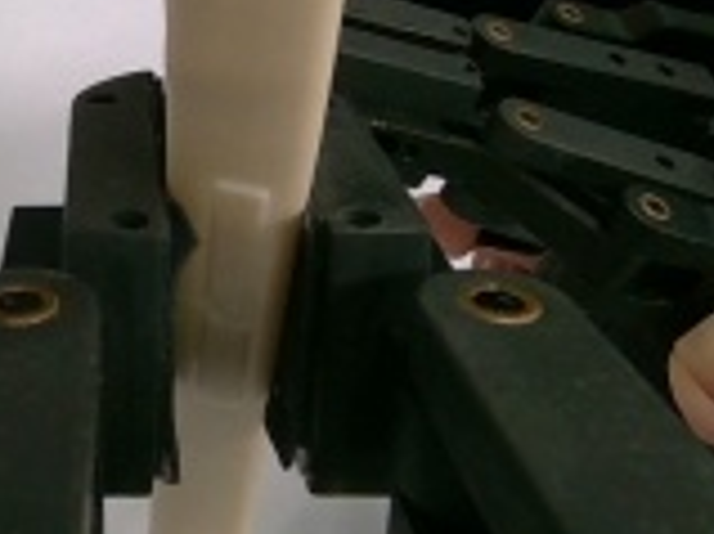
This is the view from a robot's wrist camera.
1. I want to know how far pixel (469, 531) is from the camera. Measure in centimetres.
That's 7.8 cm.
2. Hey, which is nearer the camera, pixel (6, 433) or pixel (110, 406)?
Pixel (6, 433) is closest.
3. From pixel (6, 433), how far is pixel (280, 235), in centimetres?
The distance is about 3.5 cm.
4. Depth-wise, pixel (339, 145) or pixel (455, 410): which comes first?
Pixel (455, 410) is nearer.
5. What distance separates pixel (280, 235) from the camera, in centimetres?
I'd say 8.9 cm.
